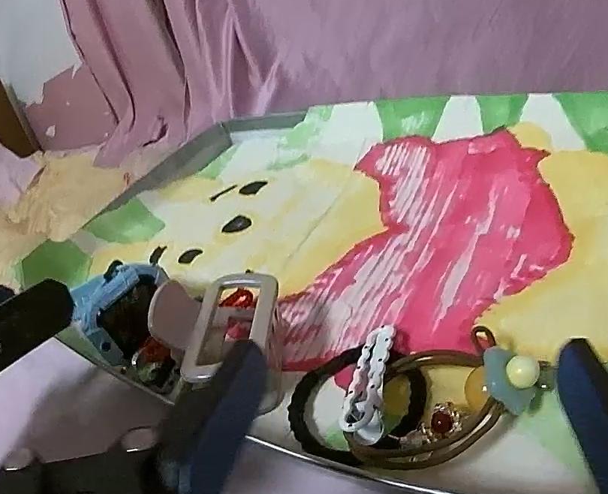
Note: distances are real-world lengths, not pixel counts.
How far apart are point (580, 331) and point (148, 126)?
5.582 ft

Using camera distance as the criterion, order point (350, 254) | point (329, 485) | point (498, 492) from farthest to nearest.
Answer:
point (350, 254) > point (329, 485) > point (498, 492)

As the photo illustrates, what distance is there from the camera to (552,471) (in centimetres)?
11.8

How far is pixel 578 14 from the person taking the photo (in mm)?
656

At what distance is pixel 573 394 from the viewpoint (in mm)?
89

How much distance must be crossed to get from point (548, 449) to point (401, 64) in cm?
85.2

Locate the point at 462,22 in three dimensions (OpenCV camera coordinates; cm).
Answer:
(28.5, -42.9, 76.6)

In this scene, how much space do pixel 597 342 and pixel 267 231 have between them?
20.5cm

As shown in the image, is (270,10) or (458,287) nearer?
(458,287)

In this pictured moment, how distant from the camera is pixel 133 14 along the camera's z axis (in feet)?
4.14

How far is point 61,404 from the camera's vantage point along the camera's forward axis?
228 millimetres

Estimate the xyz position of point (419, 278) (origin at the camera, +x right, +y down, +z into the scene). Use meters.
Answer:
(0.056, 0.016, 0.219)

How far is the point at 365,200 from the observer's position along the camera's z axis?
0.29 m

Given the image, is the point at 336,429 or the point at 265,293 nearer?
the point at 336,429

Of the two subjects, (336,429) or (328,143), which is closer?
(336,429)

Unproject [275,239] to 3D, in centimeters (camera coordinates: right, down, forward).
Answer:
(-1.7, -0.4, 28.5)

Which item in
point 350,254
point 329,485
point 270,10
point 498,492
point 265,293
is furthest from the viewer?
point 270,10

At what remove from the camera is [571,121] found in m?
0.24

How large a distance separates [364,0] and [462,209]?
72.9 centimetres

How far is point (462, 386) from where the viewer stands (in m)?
0.16

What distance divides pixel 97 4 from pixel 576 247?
1749 mm

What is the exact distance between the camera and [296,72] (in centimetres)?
89.4

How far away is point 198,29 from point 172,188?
0.78 m
